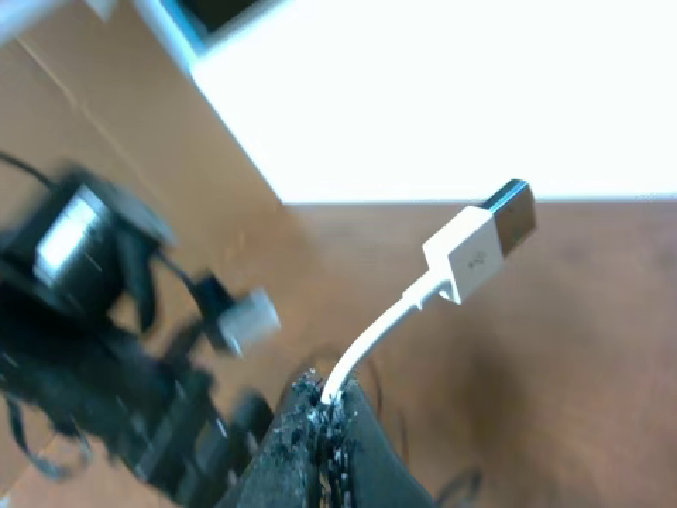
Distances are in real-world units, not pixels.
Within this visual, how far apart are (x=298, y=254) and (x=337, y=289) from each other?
18.6cm

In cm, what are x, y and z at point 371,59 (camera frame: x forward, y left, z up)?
(67.1, -4.8, 28.4)

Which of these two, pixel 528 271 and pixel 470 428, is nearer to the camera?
pixel 470 428

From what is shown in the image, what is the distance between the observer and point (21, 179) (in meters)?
0.81

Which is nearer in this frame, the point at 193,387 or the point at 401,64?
the point at 193,387

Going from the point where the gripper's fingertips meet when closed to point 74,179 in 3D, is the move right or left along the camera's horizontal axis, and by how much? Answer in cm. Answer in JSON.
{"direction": "left", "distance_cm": 12.4}

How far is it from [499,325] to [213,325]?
34.1 centimetres

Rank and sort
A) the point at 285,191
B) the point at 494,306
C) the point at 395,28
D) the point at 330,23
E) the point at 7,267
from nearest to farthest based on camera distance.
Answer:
1. the point at 7,267
2. the point at 494,306
3. the point at 395,28
4. the point at 330,23
5. the point at 285,191

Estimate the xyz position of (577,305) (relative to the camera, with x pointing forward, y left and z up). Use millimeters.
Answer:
(483, -246, -53)

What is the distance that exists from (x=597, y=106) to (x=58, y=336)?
1.818 ft

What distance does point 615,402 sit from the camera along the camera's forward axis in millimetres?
394

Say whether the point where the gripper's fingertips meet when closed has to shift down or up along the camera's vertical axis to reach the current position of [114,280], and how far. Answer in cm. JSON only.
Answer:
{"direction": "up", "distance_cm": 2.1}

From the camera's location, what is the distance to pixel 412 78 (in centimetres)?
64.7

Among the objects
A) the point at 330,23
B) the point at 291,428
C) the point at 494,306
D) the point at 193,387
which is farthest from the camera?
the point at 330,23

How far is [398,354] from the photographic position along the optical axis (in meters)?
0.56

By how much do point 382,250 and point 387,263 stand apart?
0.04 m

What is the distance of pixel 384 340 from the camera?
58.9cm

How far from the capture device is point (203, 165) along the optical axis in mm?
1024

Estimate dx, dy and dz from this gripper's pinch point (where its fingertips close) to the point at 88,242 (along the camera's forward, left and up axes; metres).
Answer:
(0.122, 0.117, 0.040)

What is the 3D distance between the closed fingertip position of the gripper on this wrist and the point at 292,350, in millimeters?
592

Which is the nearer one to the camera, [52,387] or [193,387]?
[52,387]

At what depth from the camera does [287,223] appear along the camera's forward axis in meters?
1.03

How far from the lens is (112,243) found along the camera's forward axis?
220 millimetres

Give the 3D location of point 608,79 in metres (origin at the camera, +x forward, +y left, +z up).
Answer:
(0.487, -0.281, 0.181)

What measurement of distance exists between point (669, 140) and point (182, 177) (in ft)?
2.80

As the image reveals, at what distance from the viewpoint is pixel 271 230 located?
3.414ft

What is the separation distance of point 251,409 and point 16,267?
139 millimetres
